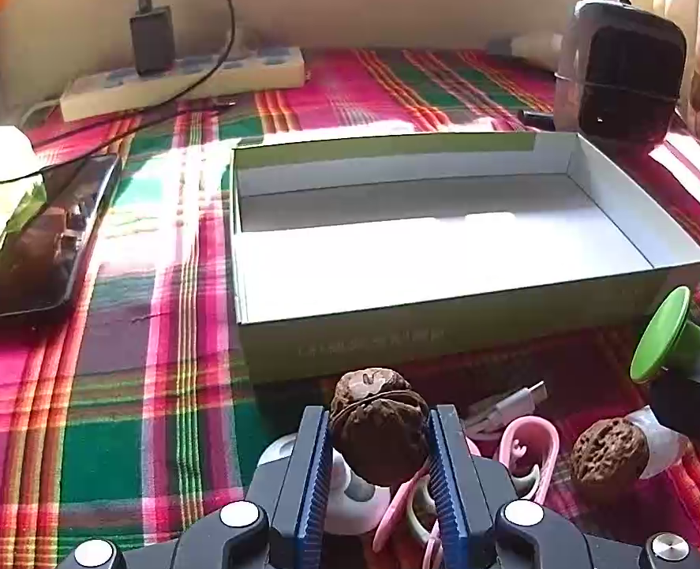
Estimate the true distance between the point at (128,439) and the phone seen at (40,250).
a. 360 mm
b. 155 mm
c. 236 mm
b
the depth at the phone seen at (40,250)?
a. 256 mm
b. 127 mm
a
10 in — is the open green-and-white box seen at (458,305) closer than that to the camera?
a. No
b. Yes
b
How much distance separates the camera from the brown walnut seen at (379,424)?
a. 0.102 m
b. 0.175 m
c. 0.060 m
a
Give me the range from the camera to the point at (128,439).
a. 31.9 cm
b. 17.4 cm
b
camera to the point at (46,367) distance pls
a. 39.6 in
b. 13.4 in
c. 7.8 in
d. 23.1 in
c
